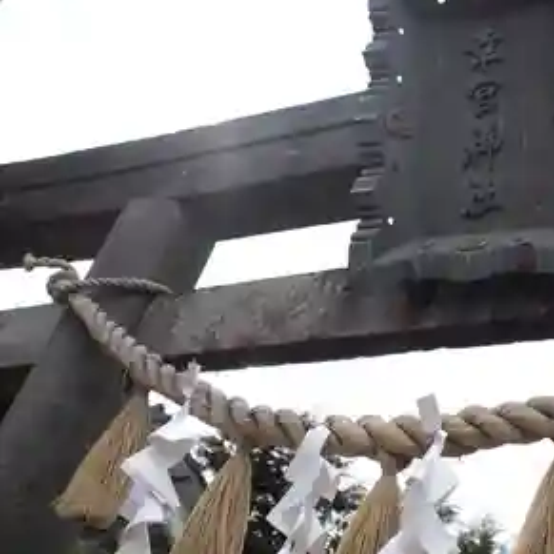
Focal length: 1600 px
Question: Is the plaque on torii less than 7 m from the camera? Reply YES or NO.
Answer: YES.

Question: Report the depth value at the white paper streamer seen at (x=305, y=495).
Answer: About 3.40 m.

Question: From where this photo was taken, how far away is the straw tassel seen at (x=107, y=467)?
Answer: Somewhere near 3.81 m.

